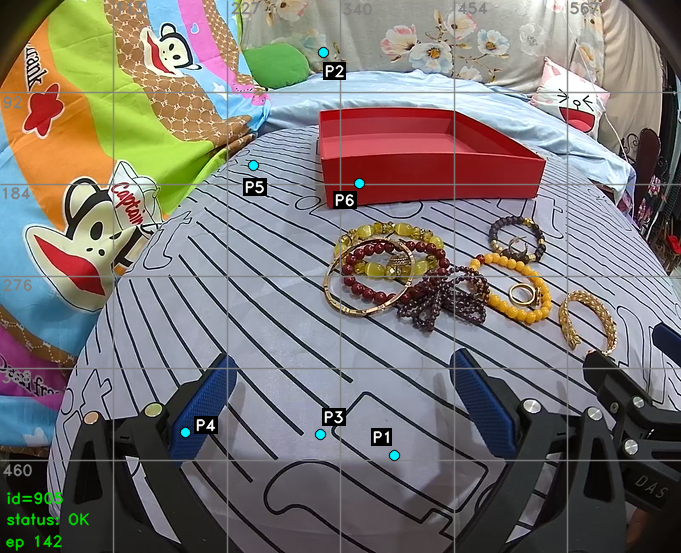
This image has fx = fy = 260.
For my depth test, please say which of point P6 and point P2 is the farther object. Point P2 is more distant.
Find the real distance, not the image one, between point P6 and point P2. It's about 124.7 cm.
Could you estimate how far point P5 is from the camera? Its depth is about 33.6 cm.
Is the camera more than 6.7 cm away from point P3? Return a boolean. True
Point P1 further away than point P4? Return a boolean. True
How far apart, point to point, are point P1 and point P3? Roughly 3.7 cm in a straight line.
